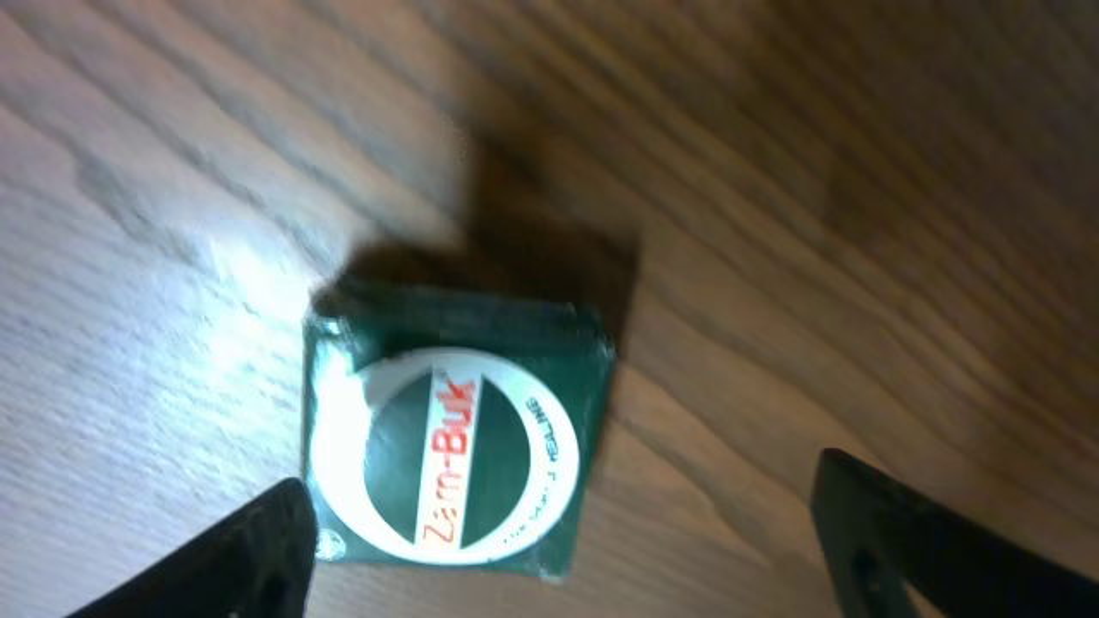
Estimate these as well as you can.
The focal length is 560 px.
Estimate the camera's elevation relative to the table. 4.9 inches
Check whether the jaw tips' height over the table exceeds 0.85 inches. yes
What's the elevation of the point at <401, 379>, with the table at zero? 1.2 inches
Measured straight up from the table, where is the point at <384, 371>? 1.2 inches
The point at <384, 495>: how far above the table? 1.3 inches
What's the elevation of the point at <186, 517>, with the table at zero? 0.0 inches
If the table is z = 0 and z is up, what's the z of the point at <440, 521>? 1.3 inches
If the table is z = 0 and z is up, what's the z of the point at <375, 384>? 1.2 inches
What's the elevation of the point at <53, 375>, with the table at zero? 0.0 inches
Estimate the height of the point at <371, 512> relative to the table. 1.3 inches
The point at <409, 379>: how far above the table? 1.2 inches
